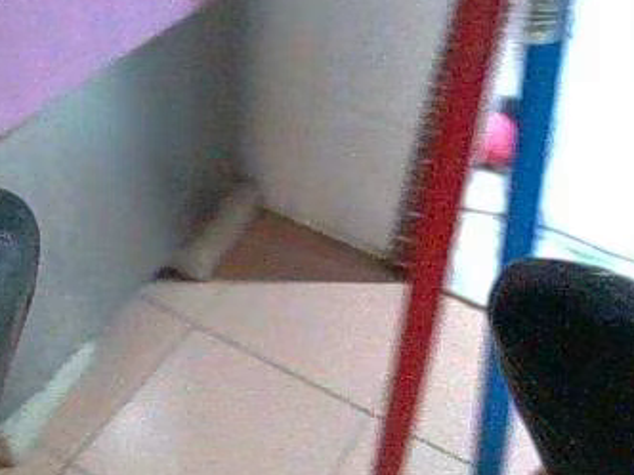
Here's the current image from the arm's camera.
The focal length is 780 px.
Tell me how far into the scene the surface at (570, 474) sits, measured from the camera. 8.7 cm
Tell me how far into the scene the surface at (10, 332) sits, measured from the camera. 8.7 cm
Tell me how far into the scene the surface at (144, 443) sits, measured from the camera. 98.7 cm
Tell me how far into the scene the surface at (12, 433) sits, measured from the camera. 90.7 cm
Tell me how far into the scene the surface at (60, 433) sits, measured from the camera. 97.5 cm
Tell me how far into the scene the surface at (60, 4) sits, measured from the camera. 70.3 cm
